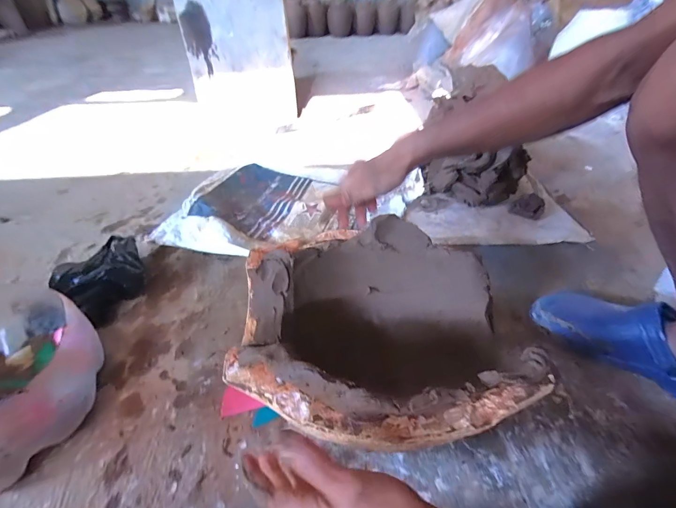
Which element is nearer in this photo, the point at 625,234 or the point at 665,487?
the point at 665,487

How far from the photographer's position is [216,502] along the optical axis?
0.368 m

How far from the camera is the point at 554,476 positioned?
1.290 ft

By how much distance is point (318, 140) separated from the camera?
1.592 metres

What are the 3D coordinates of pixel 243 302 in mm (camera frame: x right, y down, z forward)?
(-170, 88, 591)

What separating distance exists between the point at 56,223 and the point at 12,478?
0.627 meters

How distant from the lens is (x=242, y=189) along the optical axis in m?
0.858

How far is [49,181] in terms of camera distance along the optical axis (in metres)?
0.915

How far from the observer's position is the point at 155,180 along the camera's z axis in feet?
3.069

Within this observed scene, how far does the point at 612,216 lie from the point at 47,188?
147.0 cm

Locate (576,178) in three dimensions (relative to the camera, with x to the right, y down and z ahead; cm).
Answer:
(72.7, -22.9, 99.8)

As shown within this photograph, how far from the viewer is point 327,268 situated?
0.504m

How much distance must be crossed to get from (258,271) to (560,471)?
0.447m

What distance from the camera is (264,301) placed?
44.3 centimetres

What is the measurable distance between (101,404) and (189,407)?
0.121m

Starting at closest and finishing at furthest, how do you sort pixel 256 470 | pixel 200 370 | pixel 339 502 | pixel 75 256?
pixel 339 502 < pixel 256 470 < pixel 200 370 < pixel 75 256

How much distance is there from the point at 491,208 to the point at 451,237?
19.6 centimetres

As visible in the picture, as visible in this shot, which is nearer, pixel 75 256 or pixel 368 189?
pixel 368 189

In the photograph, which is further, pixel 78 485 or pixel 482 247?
pixel 482 247

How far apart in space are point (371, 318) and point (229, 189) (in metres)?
0.526

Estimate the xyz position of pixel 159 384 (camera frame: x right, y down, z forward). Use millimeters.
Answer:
(-257, 187, 471)

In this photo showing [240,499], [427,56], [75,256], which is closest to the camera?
[240,499]

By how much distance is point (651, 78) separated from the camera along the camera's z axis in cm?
24.4
